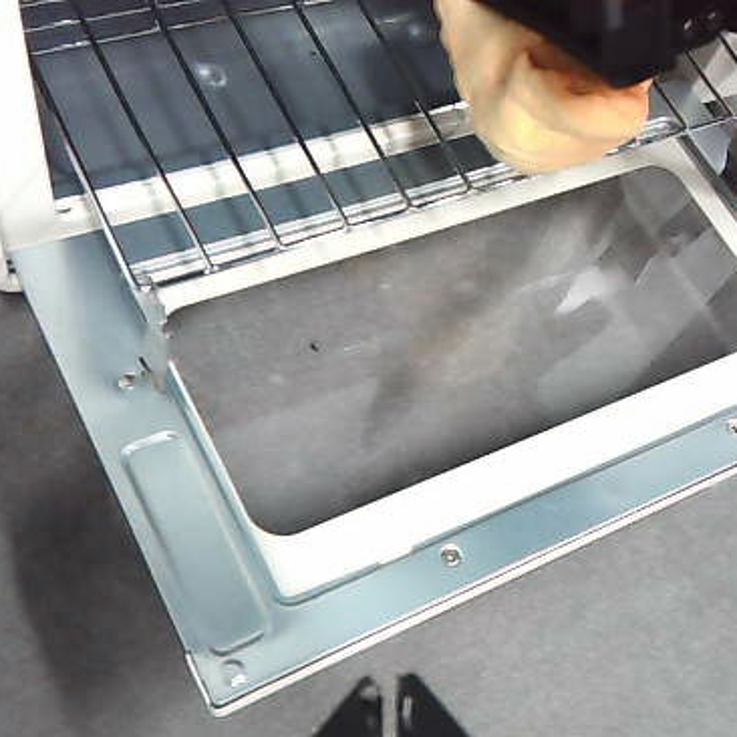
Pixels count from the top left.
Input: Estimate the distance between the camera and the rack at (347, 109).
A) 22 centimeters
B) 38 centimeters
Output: B
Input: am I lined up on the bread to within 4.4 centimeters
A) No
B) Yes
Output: A
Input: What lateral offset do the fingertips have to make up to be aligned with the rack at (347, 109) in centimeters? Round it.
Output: Left: 2 centimeters.
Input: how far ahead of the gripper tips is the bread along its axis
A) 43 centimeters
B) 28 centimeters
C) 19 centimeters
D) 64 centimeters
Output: C
